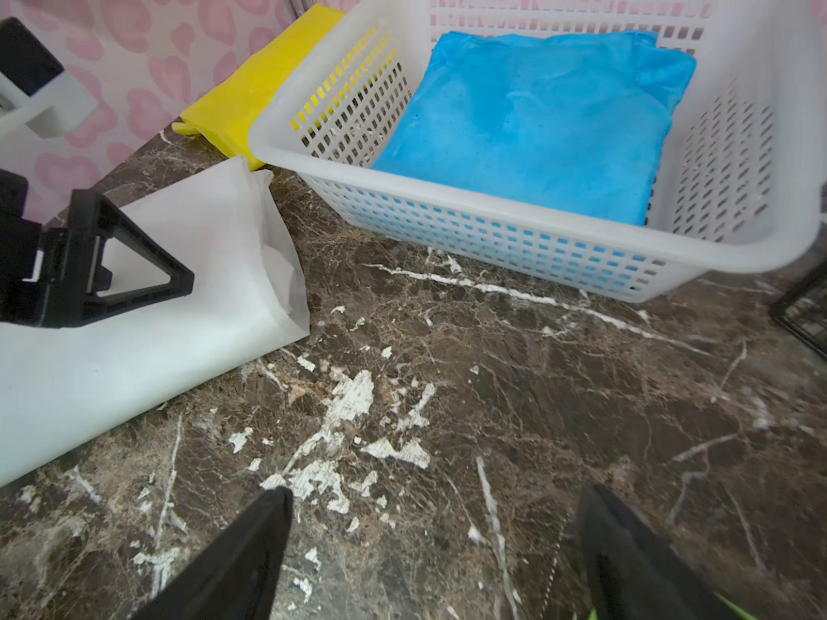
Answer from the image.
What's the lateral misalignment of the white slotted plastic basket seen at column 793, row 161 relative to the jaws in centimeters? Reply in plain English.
With respect to the gripper tips, the lateral displacement of the white slotted plastic basket seen at column 793, row 161 is 18.8 cm to the right.

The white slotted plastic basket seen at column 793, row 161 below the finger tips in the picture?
No.

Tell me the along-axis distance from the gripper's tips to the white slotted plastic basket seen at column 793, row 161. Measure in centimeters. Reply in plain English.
To be level with the white slotted plastic basket seen at column 793, row 161, the gripper must still advance 13.2 cm.

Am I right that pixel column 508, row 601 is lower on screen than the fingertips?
Yes.

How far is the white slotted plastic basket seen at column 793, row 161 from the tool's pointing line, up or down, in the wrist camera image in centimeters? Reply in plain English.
The up/down move of the end effector in its own frame that lines it up with the white slotted plastic basket seen at column 793, row 161 is 7.2 cm up.

